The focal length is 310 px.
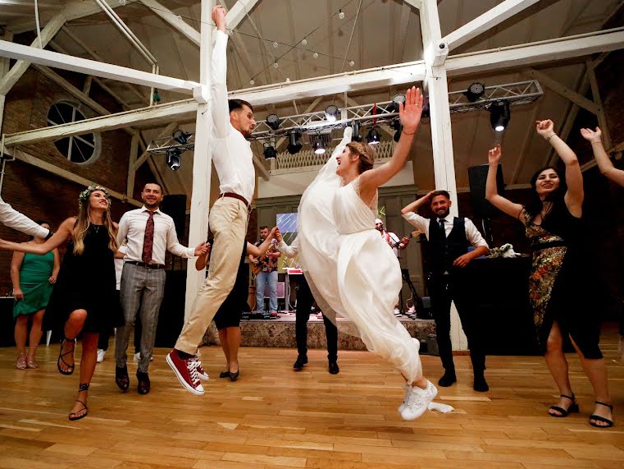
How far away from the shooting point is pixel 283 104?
9413mm

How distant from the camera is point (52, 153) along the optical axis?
298 inches

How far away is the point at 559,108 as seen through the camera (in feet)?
28.3

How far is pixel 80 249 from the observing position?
1.92 m

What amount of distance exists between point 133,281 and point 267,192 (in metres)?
8.02

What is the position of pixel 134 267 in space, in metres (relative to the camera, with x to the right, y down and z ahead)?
(-1.38, 0.25, 2.37)

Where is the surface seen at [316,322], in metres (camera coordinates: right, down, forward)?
(0.06, 1.26, 4.45)

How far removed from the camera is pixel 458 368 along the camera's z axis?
3.05 metres

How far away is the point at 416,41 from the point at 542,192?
284 inches

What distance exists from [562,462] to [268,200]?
30.8 ft

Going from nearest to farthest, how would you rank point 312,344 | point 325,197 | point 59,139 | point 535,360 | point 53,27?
point 325,197 → point 535,360 → point 312,344 → point 53,27 → point 59,139

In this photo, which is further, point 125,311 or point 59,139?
point 59,139

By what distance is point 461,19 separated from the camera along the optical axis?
23.7ft

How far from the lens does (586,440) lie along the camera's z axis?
1505 millimetres

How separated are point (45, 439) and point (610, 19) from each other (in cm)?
1106

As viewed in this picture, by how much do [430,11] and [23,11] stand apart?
25.2 feet

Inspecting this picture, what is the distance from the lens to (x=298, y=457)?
4.32 feet

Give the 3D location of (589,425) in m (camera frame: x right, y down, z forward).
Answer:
(1.49, 1.02, 1.70)

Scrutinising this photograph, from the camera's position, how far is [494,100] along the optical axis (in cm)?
634

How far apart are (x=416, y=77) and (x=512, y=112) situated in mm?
5556

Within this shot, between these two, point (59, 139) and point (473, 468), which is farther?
point (59, 139)

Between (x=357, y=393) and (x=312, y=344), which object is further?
(x=312, y=344)

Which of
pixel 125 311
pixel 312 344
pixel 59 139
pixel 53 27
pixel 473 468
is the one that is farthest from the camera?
pixel 59 139
